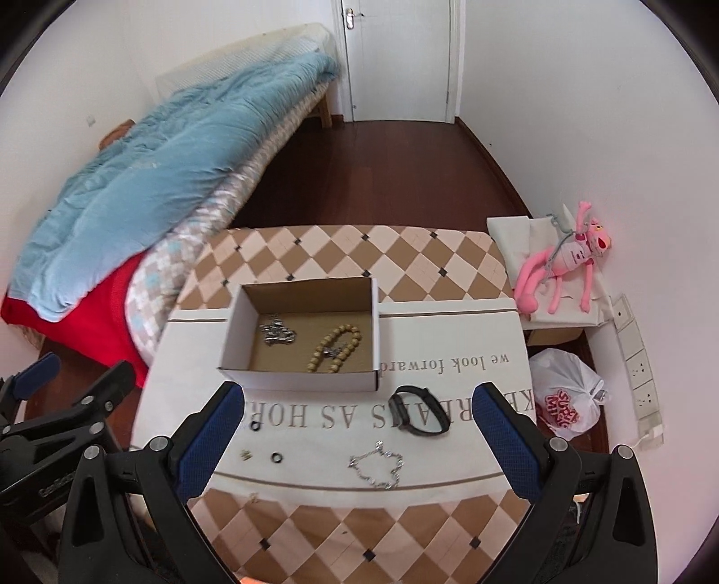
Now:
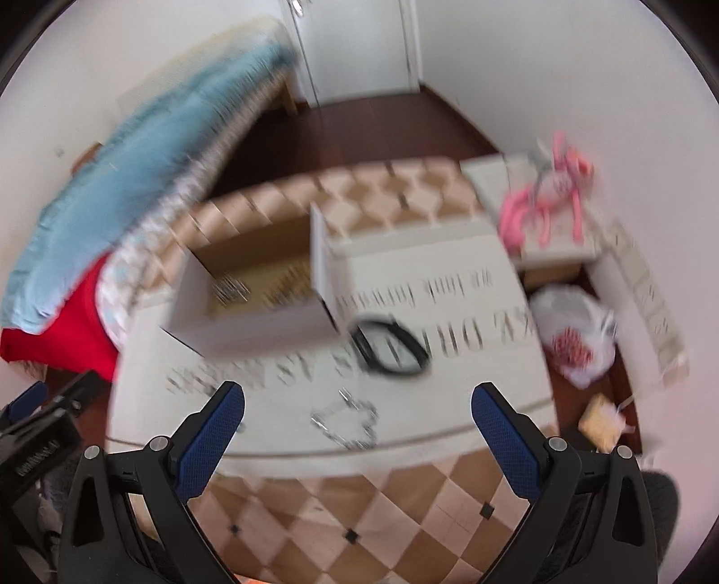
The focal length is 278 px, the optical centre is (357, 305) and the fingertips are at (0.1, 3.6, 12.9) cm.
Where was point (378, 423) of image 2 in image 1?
[401, 470]
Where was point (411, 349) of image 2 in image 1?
[437, 415]
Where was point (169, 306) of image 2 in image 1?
[215, 338]
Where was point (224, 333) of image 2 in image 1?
[276, 381]
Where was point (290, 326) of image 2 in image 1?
[340, 386]
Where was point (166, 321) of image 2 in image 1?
[219, 359]
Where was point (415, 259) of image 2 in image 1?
[447, 331]
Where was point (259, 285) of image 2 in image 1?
[307, 335]
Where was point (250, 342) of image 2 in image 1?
[298, 389]
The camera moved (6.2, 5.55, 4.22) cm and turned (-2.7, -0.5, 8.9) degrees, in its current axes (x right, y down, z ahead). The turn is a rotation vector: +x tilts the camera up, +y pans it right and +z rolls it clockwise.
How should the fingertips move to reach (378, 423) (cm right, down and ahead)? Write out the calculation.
In image 1: (401, 470)
Lens distortion: too large to triangulate
Depth ≈ 23.8 cm
Right of the camera ≈ 1.9 cm
Down from the camera ≈ 10.8 cm
Offset = (right, down, depth) − fingertips = (1.9, 10.8, 23.8) − (0.1, 3.6, 12.9) = (1.8, 7.2, 10.9) cm
Between the fingers? no
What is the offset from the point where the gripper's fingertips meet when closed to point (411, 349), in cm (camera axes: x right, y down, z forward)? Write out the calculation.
In image 1: (437, 415)
Lens distortion: too large to triangulate
Depth ≈ 26.0 cm
Right of the camera ≈ 5.2 cm
Down from the camera ≈ 4.2 cm
Offset = (right, down, depth) − fingertips = (5.2, 4.2, 26.0) − (0.1, 3.6, 12.9) = (5.1, 0.6, 13.1) cm
Between the fingers? no
